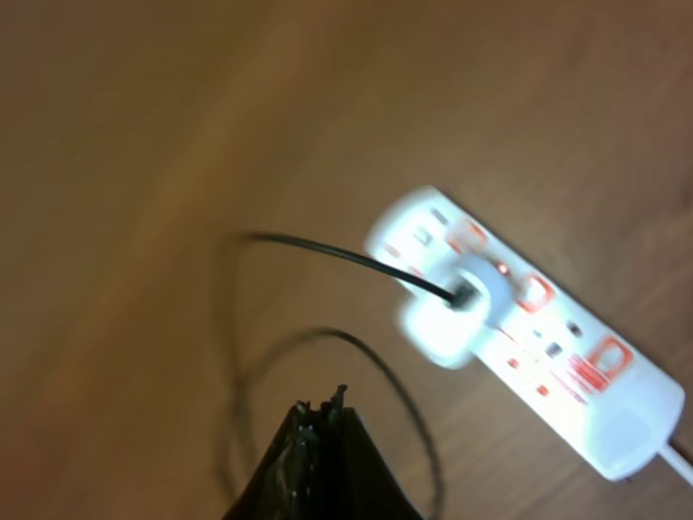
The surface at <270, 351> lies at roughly 424 millimetres from the camera.
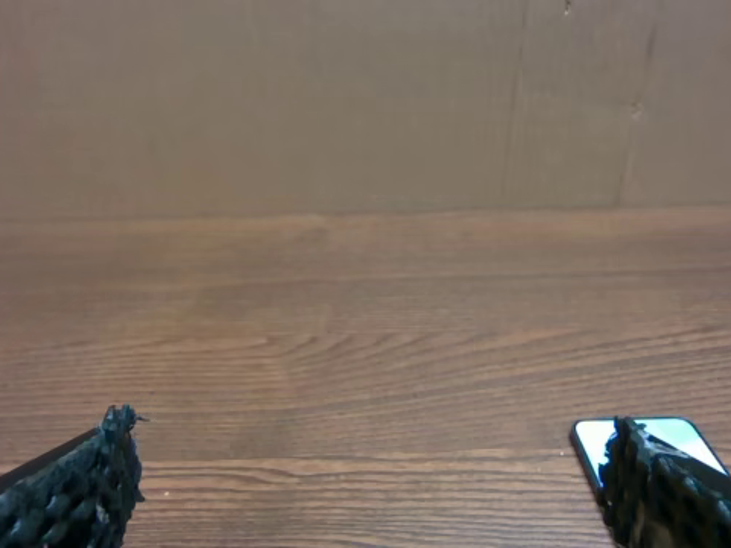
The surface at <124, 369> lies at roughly 383 millimetres from the camera.
